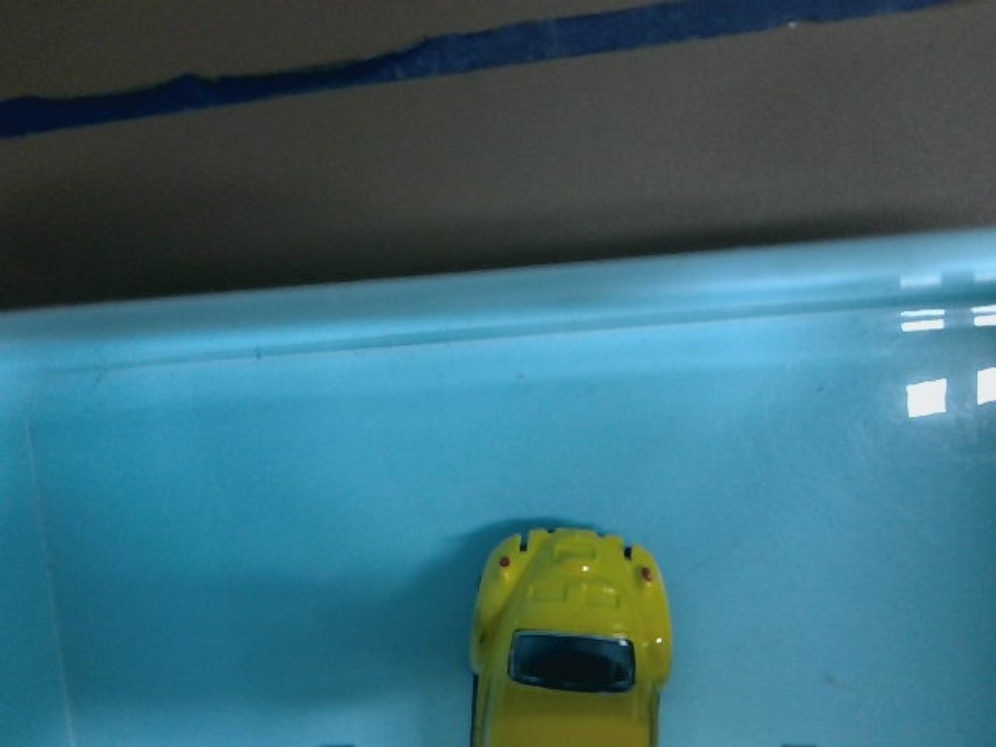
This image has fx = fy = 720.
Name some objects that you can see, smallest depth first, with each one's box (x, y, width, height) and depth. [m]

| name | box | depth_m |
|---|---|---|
| yellow toy car | [470, 529, 202, 218] | 0.157 |
| blue plastic tray | [0, 232, 996, 515] | 0.194 |

